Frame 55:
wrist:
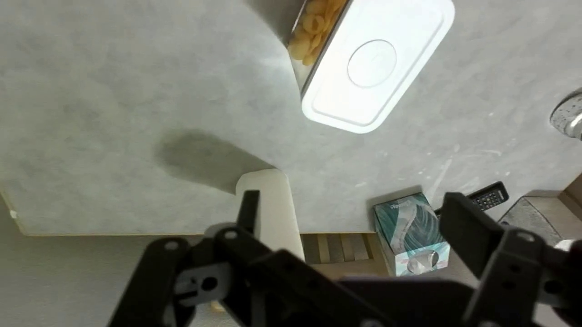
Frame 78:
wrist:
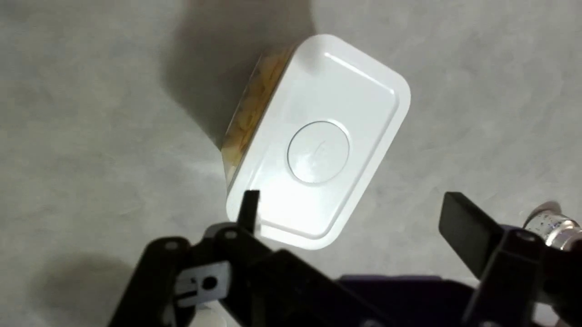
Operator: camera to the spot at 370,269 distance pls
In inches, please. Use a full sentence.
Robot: The camera sees the spot at 370,269 at a depth of 21.0 inches.
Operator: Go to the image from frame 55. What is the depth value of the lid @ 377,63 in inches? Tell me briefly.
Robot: From the lens, the lid @ 377,63 is about 13.3 inches away.
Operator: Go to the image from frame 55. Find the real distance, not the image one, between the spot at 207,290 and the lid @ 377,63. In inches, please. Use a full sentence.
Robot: The estimated distance from the lid @ 377,63 to the spot at 207,290 is 11.4 inches.
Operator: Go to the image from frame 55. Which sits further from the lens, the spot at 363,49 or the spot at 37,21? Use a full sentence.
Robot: Of the spot at 37,21 and the spot at 363,49, the one sitting further away is the spot at 37,21.
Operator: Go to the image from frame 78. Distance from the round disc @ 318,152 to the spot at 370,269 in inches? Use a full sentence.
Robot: The round disc @ 318,152 lies at a distance from the spot at 370,269 of about 13.5 inches.
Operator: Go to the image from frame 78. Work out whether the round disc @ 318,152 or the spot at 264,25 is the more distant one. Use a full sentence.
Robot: Of the pair the round disc @ 318,152 and the spot at 264,25, the one farther out is the spot at 264,25.
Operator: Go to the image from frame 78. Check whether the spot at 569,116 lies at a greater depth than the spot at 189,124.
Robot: yep
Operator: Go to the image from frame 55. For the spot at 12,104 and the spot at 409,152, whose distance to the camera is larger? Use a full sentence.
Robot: Ranking the spot at 12,104 and the spot at 409,152 by depth, the farther comes out as the spot at 409,152.
